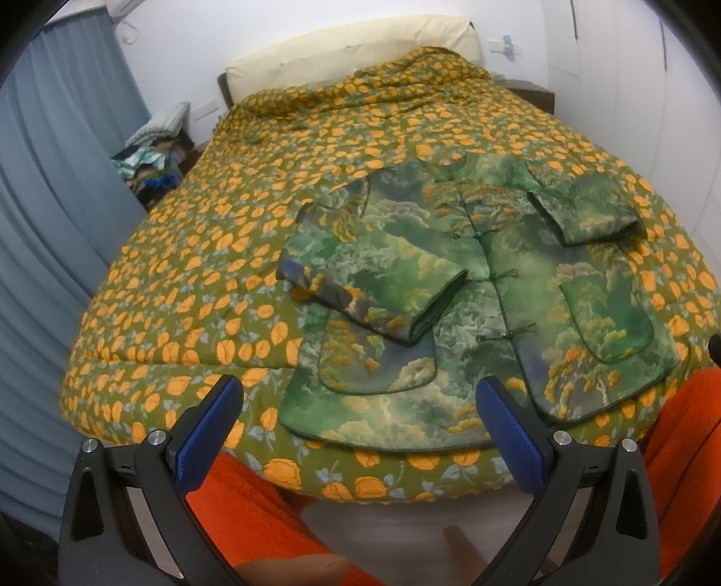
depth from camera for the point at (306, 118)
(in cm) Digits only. 117.2
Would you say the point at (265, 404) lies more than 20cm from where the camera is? yes
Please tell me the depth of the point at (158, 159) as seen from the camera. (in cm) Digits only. 141.9
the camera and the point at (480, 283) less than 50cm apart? yes
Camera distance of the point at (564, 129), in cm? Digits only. 63.5
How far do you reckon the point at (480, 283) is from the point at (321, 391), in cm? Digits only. 25.7
